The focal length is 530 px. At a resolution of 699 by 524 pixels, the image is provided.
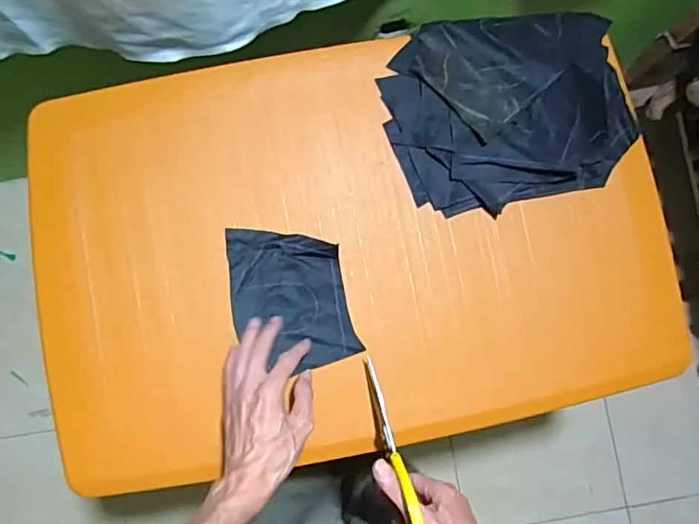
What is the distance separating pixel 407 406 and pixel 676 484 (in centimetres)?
115.3

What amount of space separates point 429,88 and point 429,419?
1.299ft

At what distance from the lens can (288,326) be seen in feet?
2.05

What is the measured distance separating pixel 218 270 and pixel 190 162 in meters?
0.14

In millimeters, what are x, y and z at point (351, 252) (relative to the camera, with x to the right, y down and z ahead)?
(3, -12, 638)

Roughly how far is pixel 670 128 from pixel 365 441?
42.24 inches

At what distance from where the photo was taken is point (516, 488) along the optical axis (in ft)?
4.30

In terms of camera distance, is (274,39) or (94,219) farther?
(274,39)

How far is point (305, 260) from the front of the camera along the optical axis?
632mm

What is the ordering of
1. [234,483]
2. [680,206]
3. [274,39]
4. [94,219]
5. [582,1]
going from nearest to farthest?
[234,483]
[94,219]
[274,39]
[582,1]
[680,206]

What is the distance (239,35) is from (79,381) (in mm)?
506

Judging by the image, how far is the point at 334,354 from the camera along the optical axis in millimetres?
619

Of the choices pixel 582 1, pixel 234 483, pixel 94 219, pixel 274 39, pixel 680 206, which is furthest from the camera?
pixel 680 206

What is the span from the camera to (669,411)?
1.38 meters

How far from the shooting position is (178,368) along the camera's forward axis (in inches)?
24.39

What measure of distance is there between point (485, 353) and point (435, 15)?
0.62 m

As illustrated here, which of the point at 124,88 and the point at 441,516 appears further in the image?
the point at 124,88

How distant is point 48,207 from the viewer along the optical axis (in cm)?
63.2

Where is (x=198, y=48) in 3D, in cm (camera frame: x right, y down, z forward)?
(-21.4, -30.3, 75.3)

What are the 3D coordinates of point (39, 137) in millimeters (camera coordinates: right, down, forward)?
(-376, -151, 643)

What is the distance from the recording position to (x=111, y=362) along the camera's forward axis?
1.994 feet

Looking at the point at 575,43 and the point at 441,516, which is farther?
the point at 575,43

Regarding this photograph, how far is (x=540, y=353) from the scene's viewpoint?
64.9 cm
